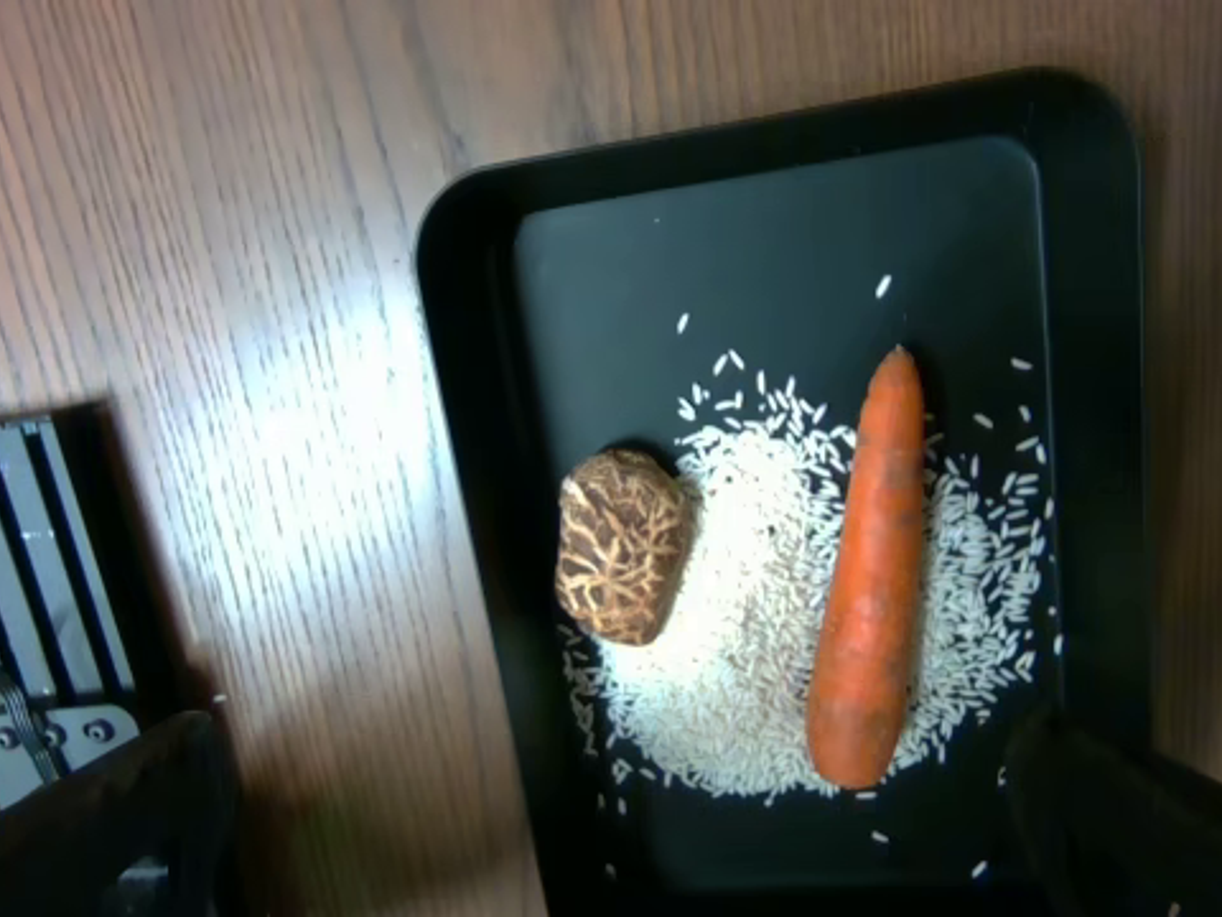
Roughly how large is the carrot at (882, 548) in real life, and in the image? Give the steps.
Actual span ~ 13.2 cm
Edge pixels: (843, 787), (913, 364)
Apparent span = sqrt((913 - 843)**2 + (787 - 364)**2) = 429 px
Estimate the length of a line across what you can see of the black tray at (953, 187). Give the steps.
Actual span ~ 18.8 cm
Edge pixels: (484, 586), (1141, 468)
Apparent span = sqrt((1141 - 484)**2 + (586 - 468)**2) = 668 px
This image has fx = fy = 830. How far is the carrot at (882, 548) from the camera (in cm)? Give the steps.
Depth = focal length * actual span / apparent span = 830 * 13.2 / 429 = 25.5 cm
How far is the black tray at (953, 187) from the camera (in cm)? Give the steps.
Depth = focal length * actual span / apparent span = 830 * 18.8 / 668 = 23.4 cm
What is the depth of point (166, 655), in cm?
31.7
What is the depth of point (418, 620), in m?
0.301
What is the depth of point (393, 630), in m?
0.304
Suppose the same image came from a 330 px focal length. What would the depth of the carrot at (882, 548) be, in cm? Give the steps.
Depth = focal length * actual span / apparent span = 330 * 13.2 / 429 = 10.2 cm
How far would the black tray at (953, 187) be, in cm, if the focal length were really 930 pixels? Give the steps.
Depth = focal length * actual span / apparent span = 930 * 18.8 / 668 = 26.2 cm
